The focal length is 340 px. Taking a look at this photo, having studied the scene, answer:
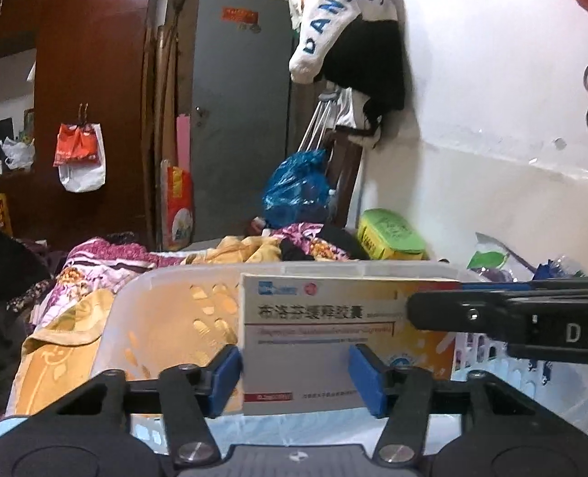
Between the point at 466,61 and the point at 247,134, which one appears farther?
the point at 247,134

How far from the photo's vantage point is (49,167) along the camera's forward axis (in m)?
1.790

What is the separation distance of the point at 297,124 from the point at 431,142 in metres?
1.631

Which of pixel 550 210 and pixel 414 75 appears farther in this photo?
pixel 414 75

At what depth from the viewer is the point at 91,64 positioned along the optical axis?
1672 mm

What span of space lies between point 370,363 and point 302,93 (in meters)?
2.620

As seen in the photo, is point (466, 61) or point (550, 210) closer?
point (550, 210)

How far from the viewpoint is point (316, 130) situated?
178.3 cm

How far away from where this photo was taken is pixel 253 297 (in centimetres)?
14.6

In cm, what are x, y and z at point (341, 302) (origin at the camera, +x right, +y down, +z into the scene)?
(2.2, 2.9, 15.4)

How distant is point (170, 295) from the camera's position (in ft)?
0.720

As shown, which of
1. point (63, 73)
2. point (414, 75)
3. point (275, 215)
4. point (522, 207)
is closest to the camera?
point (522, 207)

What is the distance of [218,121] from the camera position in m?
2.365

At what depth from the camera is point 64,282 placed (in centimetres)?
84.8

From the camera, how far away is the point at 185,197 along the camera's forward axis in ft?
7.781

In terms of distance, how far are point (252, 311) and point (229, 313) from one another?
0.097m

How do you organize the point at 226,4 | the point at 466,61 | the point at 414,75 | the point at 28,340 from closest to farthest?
1. the point at 28,340
2. the point at 466,61
3. the point at 414,75
4. the point at 226,4

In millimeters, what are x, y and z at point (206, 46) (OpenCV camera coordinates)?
(-624, -1406, 2137)

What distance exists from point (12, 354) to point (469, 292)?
948 mm

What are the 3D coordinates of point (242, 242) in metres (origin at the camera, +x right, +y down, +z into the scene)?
(-0.178, 0.014, 1.169)

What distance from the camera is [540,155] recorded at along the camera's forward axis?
2.273ft

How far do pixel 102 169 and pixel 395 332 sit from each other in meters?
2.184

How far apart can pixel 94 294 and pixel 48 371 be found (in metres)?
0.286
